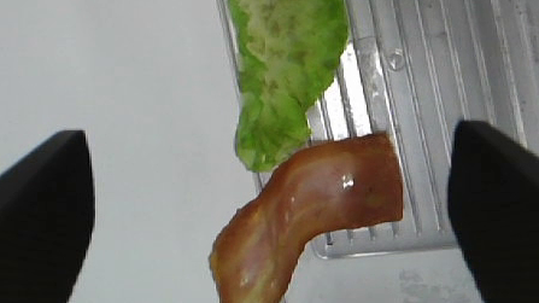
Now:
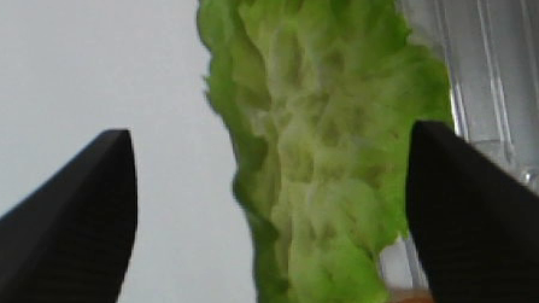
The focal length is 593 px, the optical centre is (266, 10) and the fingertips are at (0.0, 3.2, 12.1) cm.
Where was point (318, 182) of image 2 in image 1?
[268, 56]
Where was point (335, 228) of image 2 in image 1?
[278, 84]
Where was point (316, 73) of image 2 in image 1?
out of view
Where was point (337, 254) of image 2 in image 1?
[279, 98]
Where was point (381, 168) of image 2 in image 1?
[305, 52]
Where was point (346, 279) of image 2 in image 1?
[285, 116]
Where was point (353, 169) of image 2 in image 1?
[289, 51]
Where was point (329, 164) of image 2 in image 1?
[274, 47]
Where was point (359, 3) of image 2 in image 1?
out of view
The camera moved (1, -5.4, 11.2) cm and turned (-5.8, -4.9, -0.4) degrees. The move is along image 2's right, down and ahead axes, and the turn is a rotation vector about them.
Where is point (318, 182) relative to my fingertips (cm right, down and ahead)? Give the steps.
Same point in image 1: (268, 56)
Lens distortion: small
Without the rotation = (268, 56) rotated by (5.8, 4.9, 0.4) degrees = (319, -4)
Disparity in y = -4 - 182 = -186 px
Pixels from centre = -4 - 10 = -14 px
Depth = (focal length · move down - pixels from centre · move ahead) / disparity = (593 · (-5.4) - (-14) · 11.2) / (-186) = (-3202.2 - (-156.8)) / (-186) = -3045.4 / (-186) = 16.4 cm
Right of the camera = (x - centre x) · depth / focal length = (318 - 266) · 16.4 / 593 = 1.4 cm
Down from the camera = (y - centre y) · depth / focal length = (182 - 10) · 16.4 / 593 = 4.8 cm
Offset = (right, down, depth) - fingertips = (1.4, 4.8, 16.4) - (0.0, 3.2, 12.1) = (1.4, 1.6, 4.3) cm
Between the fingers? no
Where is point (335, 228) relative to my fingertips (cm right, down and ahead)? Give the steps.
Same point in image 1: (278, 84)
Lens distortion: small
Without the rotation = (278, 84) rotated by (5.8, 4.9, 0.4) degrees = (328, 24)
Disparity in y = 24 - 228 = -204 px
Pixels from centre = 24 - 10 = 14 px
Depth = (focal length · move down - pixels from centre · move ahead) / disparity = (593 · (-5.4) - 14 · 11.2) / (-204) = (-3202.2 - 156.8) / (-204) = -3359 / (-204) = 16.5 cm
Right of the camera = (x - centre x) · depth / focal length = (335 - 266) · 16.5 / 593 = 1.9 cm
Down from the camera = (y - centre y) · depth / focal length = (228 - 10) · 16.5 / 593 = 6.1 cm
Offset = (right, down, depth) - fingertips = (1.9, 6.1, 16.5) - (0.0, 3.2, 12.1) = (1.9, 2.9, 4.4) cm
Between the fingers? no
